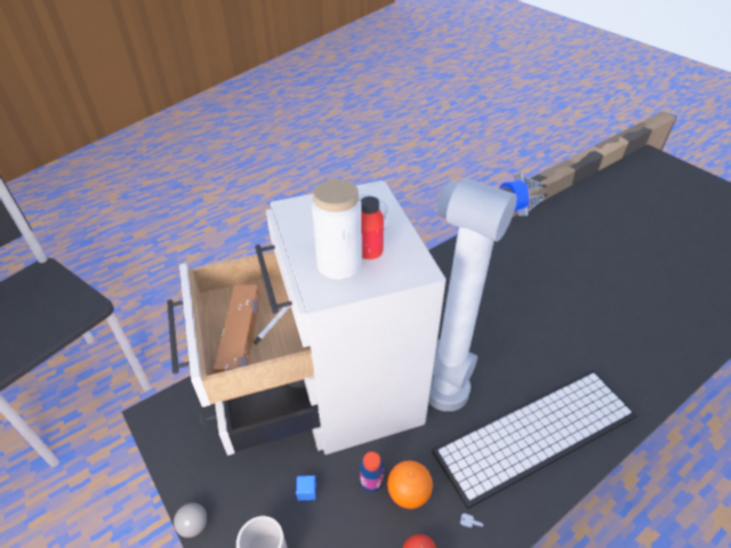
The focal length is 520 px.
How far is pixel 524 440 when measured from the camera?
1079 millimetres

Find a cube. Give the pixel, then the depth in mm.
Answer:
(306, 488), 992 mm

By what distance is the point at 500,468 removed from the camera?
1.03m

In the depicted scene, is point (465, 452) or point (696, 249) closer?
point (465, 452)

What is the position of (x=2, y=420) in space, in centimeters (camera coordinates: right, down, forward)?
(-132.9, 53.8, 192.1)

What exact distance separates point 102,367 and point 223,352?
147.2 cm

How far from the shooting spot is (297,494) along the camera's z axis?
3.246 feet

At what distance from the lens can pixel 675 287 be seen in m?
1.41

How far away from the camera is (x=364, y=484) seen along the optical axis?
1.00 meters

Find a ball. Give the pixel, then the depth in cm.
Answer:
(190,520), 93.0 cm

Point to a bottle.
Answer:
[371, 228]

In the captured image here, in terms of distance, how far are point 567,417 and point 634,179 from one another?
40.45 inches

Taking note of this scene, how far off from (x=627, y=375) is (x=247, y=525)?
88.8 centimetres

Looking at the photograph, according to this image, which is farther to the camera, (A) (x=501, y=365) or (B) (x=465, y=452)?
(A) (x=501, y=365)

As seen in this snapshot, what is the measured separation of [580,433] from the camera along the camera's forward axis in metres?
1.09

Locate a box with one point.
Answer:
(238,329)

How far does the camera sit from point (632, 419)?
1128 mm

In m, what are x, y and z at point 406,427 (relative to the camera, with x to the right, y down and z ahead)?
(0.086, 0.324, 1.106)

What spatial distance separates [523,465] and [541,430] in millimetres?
92

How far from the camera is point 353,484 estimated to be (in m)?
1.03

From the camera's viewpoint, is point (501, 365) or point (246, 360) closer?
point (246, 360)
